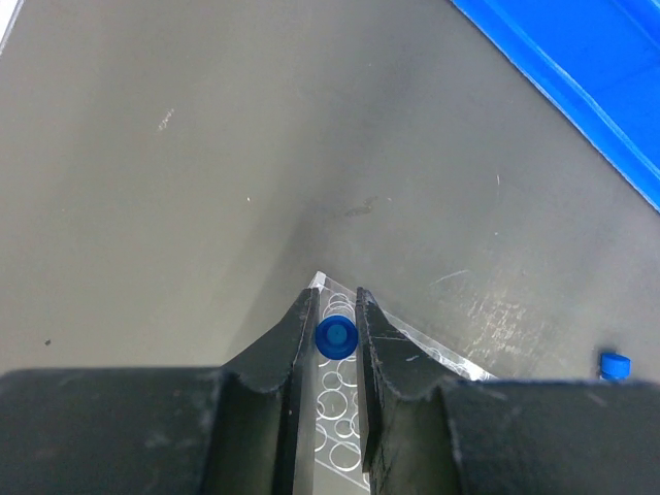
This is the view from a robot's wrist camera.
Question: From the camera, how far is the spot at pixel (374, 158) in mm?
Answer: 210

Question: i need the depth for the spot at pixel (327, 407)
(Unit: mm)
Answer: 219

Question: Estimate the distance that separates the spot at pixel (210, 117) and the spot at pixel (211, 330). (Unit: mm)
Answer: 113

Question: the depth at the spot at pixel (211, 330) in mm?
Answer: 218

